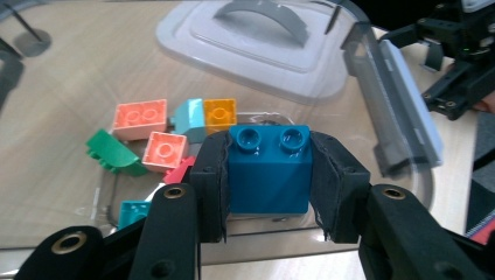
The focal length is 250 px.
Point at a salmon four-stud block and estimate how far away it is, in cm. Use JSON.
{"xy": [140, 120], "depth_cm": 24.1}
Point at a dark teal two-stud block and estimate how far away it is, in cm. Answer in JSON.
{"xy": [269, 169], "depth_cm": 9.6}
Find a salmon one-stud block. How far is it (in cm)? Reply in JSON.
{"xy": [166, 153], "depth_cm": 22.6}
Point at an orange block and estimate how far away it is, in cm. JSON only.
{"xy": [220, 113], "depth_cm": 25.0}
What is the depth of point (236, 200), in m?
0.10
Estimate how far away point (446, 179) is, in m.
0.25
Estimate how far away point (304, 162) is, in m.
0.10
